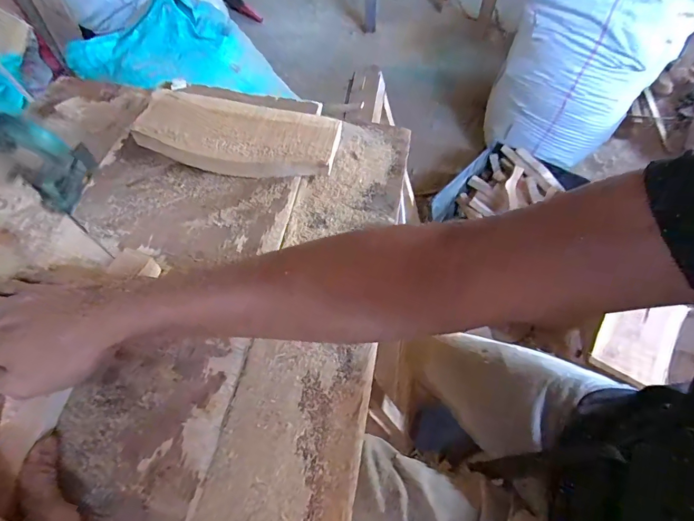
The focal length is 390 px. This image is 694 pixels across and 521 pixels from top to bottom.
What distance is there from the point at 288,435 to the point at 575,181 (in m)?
1.327

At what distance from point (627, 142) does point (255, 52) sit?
143.1 centimetres

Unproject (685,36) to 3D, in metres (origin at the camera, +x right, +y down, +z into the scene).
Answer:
(0.914, -0.605, 1.064)

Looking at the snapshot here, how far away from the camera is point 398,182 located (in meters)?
0.482

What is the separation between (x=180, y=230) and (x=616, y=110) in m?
1.374

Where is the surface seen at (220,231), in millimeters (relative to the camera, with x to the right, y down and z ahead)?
(-137, -31, 425)

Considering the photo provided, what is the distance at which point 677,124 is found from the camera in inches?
61.03

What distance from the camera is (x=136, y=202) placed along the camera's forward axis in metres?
0.446

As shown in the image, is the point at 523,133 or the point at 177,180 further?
the point at 523,133

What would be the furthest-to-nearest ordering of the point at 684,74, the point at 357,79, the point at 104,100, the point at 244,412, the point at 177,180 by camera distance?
the point at 684,74
the point at 357,79
the point at 104,100
the point at 177,180
the point at 244,412

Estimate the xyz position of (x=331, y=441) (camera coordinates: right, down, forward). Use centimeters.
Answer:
(-1.3, 14.9, 32.4)

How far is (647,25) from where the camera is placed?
104.0 centimetres

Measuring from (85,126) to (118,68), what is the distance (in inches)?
30.45

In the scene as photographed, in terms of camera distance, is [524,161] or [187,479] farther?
[524,161]

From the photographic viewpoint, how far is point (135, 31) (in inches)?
40.39

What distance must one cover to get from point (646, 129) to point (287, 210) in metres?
1.750

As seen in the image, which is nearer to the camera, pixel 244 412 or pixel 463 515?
pixel 244 412

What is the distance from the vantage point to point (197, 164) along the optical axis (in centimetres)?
46.7

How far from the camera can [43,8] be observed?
3.903 ft

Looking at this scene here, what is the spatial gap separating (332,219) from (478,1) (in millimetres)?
2081

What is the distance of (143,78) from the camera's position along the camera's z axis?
3.635 ft

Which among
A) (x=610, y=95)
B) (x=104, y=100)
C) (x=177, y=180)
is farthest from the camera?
(x=610, y=95)

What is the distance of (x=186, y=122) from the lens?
0.473 m
